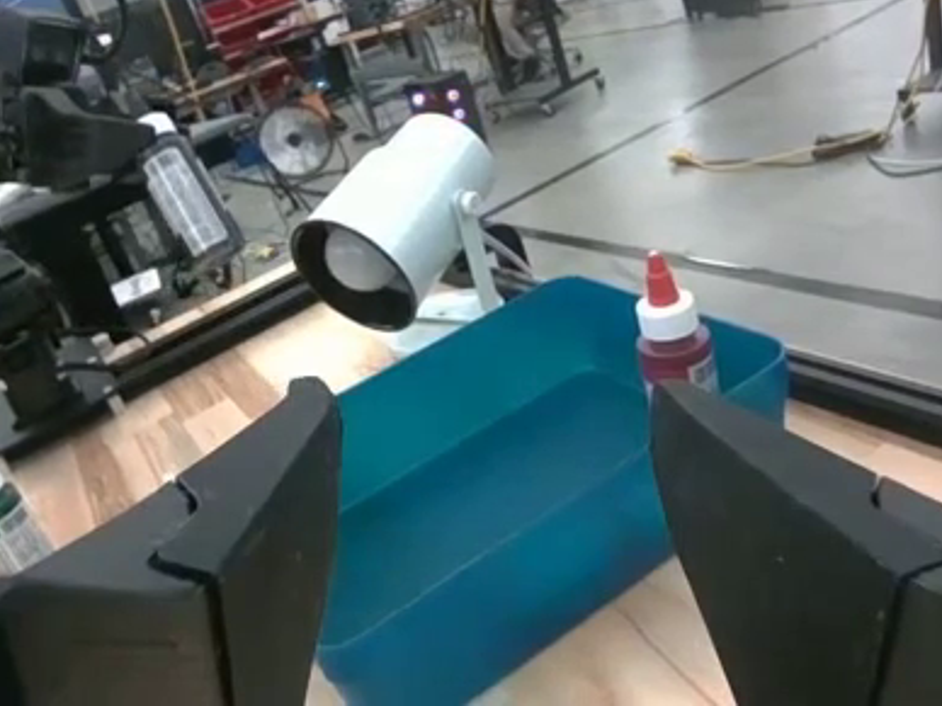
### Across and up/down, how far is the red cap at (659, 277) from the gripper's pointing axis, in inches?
Go 4.0 in to the right and 3.1 in down.

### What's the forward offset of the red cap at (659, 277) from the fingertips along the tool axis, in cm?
25.5 cm.

